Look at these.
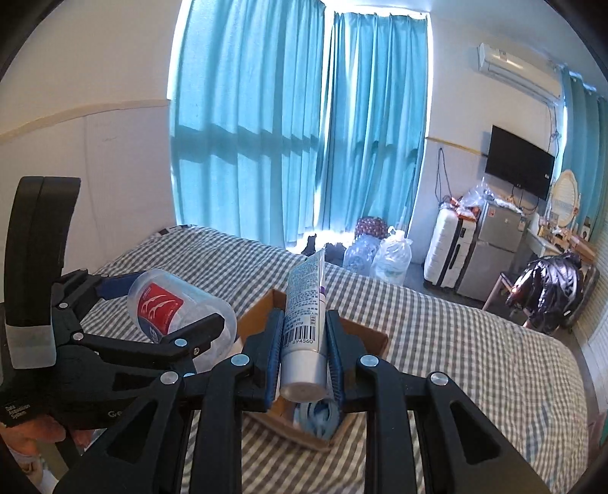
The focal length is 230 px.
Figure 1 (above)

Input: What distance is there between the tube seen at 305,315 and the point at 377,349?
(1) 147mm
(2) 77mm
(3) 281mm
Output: 3
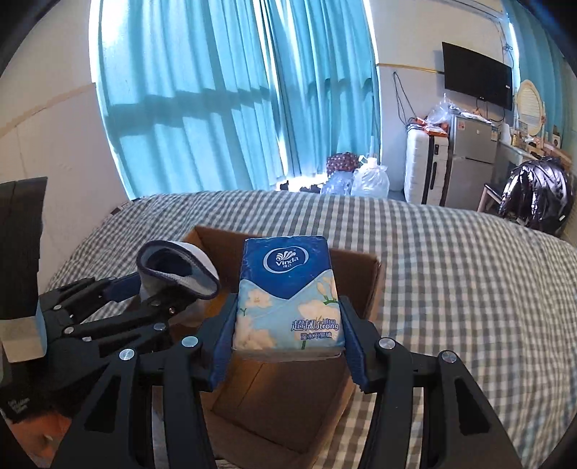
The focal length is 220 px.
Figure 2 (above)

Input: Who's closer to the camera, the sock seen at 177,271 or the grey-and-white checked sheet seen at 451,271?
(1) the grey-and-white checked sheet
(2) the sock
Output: 2
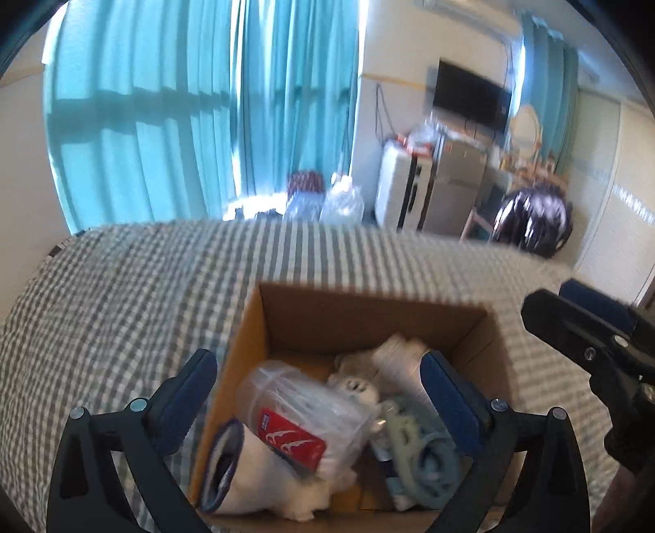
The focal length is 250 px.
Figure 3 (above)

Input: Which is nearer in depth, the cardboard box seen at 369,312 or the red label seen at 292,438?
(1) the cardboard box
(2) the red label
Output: 2
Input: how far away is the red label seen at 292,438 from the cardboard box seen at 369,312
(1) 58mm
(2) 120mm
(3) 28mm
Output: 2
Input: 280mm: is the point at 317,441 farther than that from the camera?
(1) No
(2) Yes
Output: 1
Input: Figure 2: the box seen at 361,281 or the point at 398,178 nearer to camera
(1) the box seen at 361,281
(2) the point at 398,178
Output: 1
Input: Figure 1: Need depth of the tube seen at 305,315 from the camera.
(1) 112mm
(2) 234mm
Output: 1
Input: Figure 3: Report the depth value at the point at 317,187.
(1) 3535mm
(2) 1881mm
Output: 2
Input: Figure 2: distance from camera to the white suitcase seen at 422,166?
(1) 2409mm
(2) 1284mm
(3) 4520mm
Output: 2
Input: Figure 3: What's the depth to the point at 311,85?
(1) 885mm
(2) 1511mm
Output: 2
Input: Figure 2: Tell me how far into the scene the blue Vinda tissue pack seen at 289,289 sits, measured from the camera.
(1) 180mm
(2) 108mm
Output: 2
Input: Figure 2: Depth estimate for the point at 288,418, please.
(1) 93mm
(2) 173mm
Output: 2
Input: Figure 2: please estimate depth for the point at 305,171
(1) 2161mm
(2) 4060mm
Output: 1
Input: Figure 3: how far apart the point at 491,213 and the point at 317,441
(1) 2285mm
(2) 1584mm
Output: 2
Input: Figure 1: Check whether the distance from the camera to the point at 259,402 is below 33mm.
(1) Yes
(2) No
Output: 2
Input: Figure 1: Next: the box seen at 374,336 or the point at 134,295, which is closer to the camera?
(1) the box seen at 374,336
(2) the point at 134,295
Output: 2
